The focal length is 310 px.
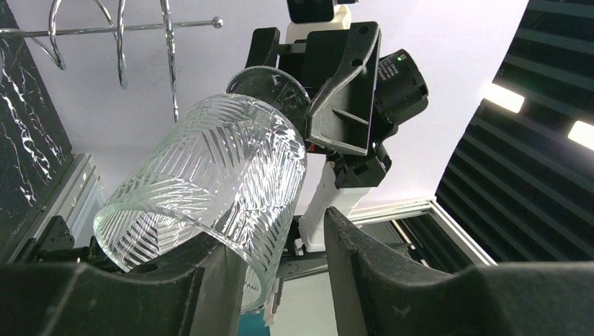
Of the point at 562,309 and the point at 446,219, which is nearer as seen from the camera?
the point at 562,309

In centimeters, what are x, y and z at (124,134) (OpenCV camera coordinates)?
(-36.7, -7.1, 65.5)

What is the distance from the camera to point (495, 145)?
7.168ft

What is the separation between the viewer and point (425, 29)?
0.642 meters

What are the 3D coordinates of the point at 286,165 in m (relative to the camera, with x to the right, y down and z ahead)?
(-0.005, -0.001, 0.144)

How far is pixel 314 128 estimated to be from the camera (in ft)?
0.570

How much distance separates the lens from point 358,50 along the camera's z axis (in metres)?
0.227

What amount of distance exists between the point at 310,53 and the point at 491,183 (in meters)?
2.544

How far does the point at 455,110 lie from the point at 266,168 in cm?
79.8

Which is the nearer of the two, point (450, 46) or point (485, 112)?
point (450, 46)

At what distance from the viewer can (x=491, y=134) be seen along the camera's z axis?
7.206ft

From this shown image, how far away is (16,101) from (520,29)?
2300 millimetres

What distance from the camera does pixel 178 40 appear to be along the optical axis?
1.913ft

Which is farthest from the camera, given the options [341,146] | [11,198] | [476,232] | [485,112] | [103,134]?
[476,232]

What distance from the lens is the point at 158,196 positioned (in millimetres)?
108

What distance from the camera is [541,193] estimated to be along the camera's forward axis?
78.23 inches

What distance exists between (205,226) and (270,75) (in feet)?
0.355

